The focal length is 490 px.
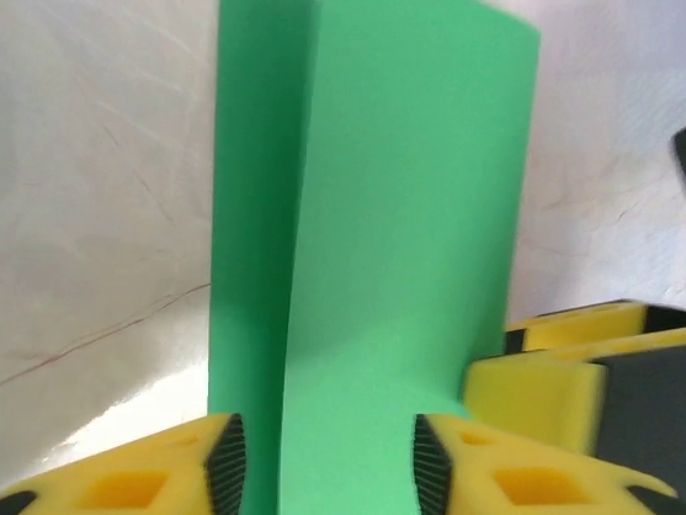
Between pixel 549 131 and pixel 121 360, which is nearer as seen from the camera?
pixel 121 360

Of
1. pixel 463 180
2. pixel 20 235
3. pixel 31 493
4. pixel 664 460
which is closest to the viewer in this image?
pixel 31 493

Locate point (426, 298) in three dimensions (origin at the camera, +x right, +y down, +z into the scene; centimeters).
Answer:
(2.3, 1.1, 13.6)

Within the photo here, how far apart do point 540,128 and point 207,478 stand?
0.172m

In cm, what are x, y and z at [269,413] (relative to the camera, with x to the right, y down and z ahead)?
(-1.9, 4.1, 12.6)

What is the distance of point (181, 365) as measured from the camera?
0.352ft

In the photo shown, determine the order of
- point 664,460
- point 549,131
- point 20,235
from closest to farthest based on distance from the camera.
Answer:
point 20,235
point 664,460
point 549,131

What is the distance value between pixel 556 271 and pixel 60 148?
0.201 m

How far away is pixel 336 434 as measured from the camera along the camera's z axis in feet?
0.432

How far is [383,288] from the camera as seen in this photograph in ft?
0.426

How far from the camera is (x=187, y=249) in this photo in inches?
4.06

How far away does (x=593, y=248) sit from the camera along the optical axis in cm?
24.3

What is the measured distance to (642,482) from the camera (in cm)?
6.5

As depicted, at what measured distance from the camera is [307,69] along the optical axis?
114mm

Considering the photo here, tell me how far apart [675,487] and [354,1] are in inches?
5.20

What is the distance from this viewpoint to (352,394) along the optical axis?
0.132 meters

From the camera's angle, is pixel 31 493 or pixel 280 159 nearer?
pixel 31 493

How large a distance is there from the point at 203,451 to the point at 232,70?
75 millimetres

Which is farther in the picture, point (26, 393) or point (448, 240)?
point (448, 240)

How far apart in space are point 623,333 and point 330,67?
0.135 metres

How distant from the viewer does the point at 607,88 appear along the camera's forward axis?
0.720 feet

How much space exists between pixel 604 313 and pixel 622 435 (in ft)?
0.234

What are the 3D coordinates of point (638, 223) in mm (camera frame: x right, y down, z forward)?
(167, -19, 277)
